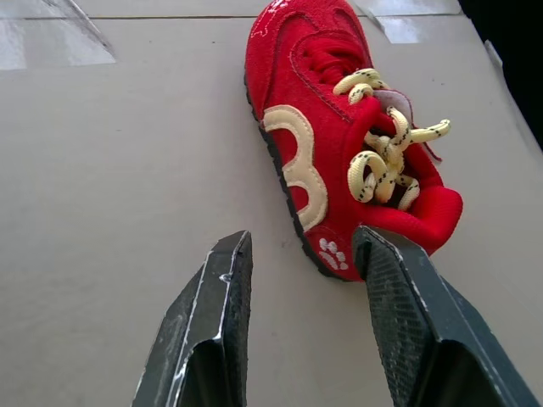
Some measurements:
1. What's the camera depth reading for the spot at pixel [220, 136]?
Maybe 163 mm.
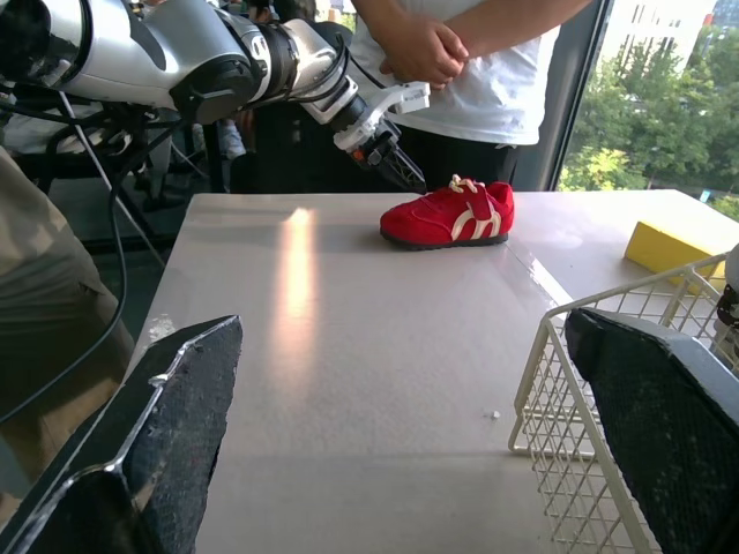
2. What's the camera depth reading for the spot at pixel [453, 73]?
Maybe 655 mm.
